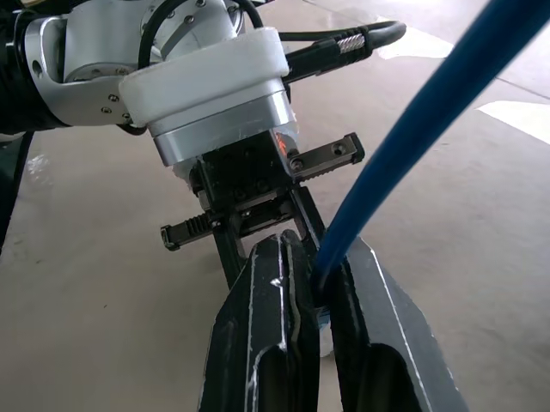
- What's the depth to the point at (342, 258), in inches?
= 2.7
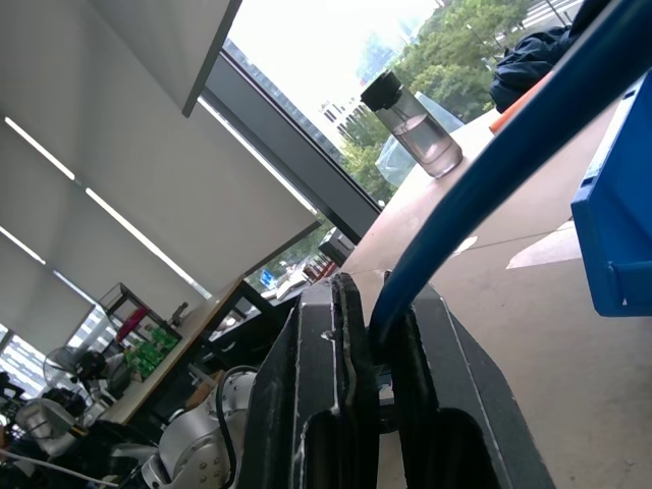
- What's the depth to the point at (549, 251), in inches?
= 13.0
